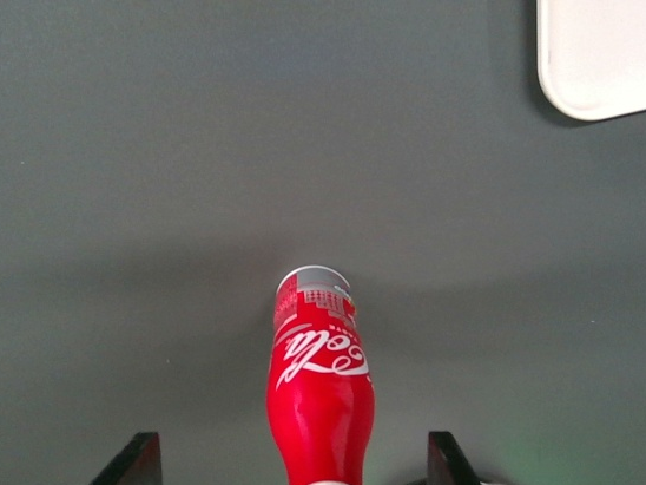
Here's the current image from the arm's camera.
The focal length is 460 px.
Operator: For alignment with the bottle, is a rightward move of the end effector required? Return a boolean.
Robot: True
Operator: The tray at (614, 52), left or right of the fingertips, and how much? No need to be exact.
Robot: 7 inches right.
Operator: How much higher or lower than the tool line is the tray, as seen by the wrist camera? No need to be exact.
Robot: 7 inches up.
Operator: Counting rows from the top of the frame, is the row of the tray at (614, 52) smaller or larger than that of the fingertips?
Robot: Smaller.
